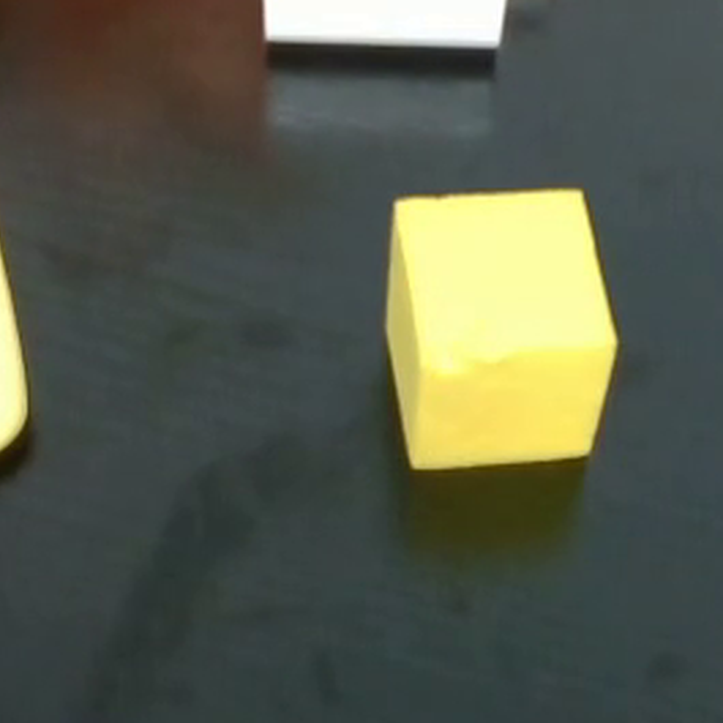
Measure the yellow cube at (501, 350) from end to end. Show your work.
Actual span: about 5.0 cm
Opposite edges: (492, 195), (509, 464)
Span in the image = sqrt((509 - 492)^2 + (464 - 195)^2) = 270 px
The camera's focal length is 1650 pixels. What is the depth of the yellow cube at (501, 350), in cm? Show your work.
Distance = focal length * actual span / span in the image = 1650 * 5.0 / 270 = 30.6 cm
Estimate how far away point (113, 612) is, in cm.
29.4
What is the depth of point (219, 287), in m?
0.333
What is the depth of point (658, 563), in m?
0.313
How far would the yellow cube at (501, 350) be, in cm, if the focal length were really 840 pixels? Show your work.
Distance = focal length * actual span / span in the image = 840 * 5.0 / 270 = 15.6 cm
